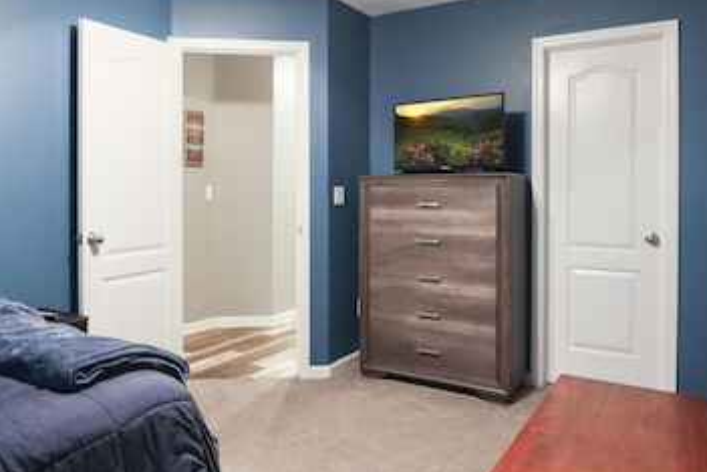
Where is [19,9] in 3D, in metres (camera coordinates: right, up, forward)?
(-1.62, 1.10, 2.69)

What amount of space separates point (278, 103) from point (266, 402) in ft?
8.28

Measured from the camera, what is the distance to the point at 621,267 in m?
3.88

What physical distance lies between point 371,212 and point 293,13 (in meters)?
1.37

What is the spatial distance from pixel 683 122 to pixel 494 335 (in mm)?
1550

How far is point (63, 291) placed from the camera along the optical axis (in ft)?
9.94

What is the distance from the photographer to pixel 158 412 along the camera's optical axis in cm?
163

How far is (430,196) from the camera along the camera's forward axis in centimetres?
375

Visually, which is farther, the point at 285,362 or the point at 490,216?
the point at 285,362

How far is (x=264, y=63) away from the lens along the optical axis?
17.1ft

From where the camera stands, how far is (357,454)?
9.44 feet

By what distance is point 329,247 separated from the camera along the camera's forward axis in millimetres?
4014

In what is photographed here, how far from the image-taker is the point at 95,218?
3.00 metres

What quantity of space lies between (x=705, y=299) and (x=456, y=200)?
1.38 metres

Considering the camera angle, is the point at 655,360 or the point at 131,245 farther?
the point at 655,360

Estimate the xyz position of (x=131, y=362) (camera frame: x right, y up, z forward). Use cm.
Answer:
(-64, -36, 172)

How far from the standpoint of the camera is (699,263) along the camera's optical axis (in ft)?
12.0

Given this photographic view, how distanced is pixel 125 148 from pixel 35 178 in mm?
506

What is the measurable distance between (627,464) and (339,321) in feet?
7.78

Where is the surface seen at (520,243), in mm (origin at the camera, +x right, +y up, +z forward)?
(972, -28, 3903)
